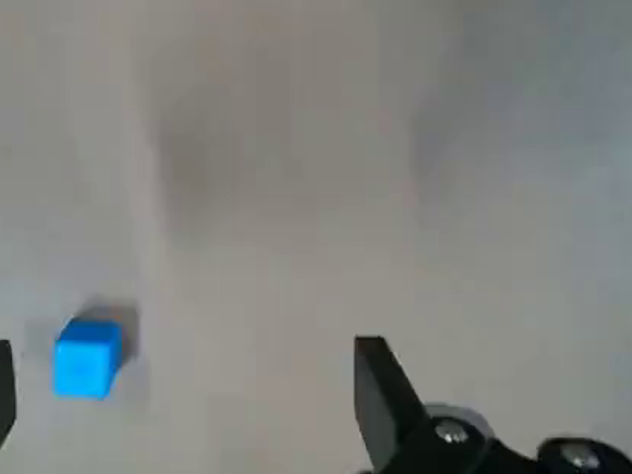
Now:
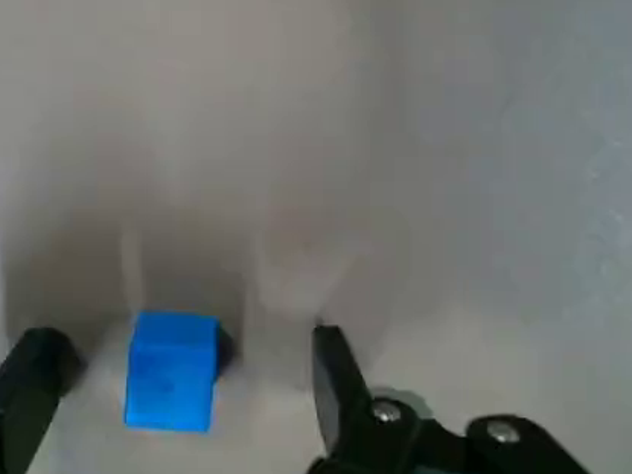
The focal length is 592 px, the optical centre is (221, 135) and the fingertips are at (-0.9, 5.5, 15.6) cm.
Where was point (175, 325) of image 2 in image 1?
[86, 330]
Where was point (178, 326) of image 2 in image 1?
[88, 331]
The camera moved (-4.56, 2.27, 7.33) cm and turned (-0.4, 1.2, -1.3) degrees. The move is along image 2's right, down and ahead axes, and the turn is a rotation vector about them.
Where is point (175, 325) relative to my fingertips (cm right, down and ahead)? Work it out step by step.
Match in image 1: (86, 330)
Lens distortion: small
With the camera's turn undone = (86, 330) rotated by (0.4, -1.2, 1.3) degrees = (69, 323)
Parallax in x = 69 - 175 = -106 px
Pixels from centre = 69 - 221 = -152 px
Depth = (focal length * move right - pixels from centre * move ahead) / parallax = (592 * (-4.56) - (-152) * 7.33) / (-106) = (-2699.52 - (-1114.16)) / (-106) = -1585.36 / (-106) = 15.0 cm
Right of the camera = (x - centre x) * depth / focal length = (175 - 221) * 15.0 / 592 = -1.2 cm
Down from the camera = (y - centre y) * depth / focal length = (325 - 135) * 15.0 / 592 = 4.8 cm
Offset = (right, down, depth) - fingertips = (-1.2, 4.8, 15.0) - (-0.9, 5.5, 15.6) = (-0.3, -0.7, -0.6) cm
Between the fingers? yes
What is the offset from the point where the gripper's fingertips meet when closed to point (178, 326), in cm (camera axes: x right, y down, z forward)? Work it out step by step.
Match in image 1: (88, 331)
Lens distortion: small
With the camera's turn undone = (88, 331) rotated by (0.4, -1.2, 1.3) degrees = (71, 324)
Parallax in x = 71 - 178 = -107 px
Pixels from centre = 71 - 221 = -150 px
Depth = (focal length * move right - pixels from centre * move ahead) / parallax = (592 * (-4.56) - (-150) * 7.33) / (-107) = (-2699.52 - (-1099.5)) / (-107) = -1600.02 / (-107) = 15.0 cm
Right of the camera = (x - centre x) * depth / focal length = (178 - 221) * 15.0 / 592 = -1.1 cm
Down from the camera = (y - centre y) * depth / focal length = (326 - 135) * 15.0 / 592 = 4.8 cm
Offset = (right, down, depth) - fingertips = (-1.1, 4.8, 15.0) - (-0.9, 5.5, 15.6) = (-0.2, -0.7, -0.6) cm
Between the fingers? yes
